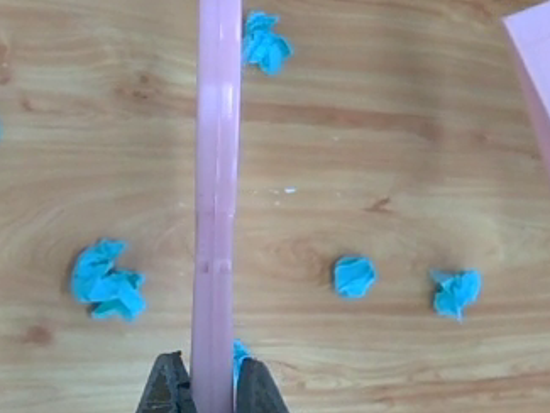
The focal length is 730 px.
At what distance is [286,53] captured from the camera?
0.514 m

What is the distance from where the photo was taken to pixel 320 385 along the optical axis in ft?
1.702

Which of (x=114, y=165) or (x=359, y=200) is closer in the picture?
(x=114, y=165)

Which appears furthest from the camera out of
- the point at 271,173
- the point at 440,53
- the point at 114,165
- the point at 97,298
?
the point at 440,53

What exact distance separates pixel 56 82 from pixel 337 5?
215 mm

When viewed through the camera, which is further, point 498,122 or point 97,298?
point 498,122

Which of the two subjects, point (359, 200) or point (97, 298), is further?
point (359, 200)

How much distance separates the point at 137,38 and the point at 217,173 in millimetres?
343

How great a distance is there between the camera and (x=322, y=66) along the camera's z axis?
543mm

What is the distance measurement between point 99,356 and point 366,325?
19.9 cm

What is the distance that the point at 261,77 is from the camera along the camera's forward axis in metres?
0.521

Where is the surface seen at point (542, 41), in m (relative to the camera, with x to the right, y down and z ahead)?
(0.126, -0.077, 0.366)

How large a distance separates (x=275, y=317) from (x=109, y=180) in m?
0.148

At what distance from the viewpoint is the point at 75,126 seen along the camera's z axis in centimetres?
46.0

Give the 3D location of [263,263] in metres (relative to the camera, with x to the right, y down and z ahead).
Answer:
(-0.009, 0.040, 0.507)

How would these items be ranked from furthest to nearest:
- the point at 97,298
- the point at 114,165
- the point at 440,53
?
1. the point at 440,53
2. the point at 114,165
3. the point at 97,298

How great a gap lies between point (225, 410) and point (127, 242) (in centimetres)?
37.0

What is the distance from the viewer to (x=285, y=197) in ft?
1.707

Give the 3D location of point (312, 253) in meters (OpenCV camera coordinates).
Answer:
(0.025, 0.034, 0.525)

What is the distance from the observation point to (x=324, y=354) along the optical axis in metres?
0.522

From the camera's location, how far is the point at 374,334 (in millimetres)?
542

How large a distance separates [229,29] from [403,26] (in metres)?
0.434

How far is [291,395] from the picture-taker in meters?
0.508
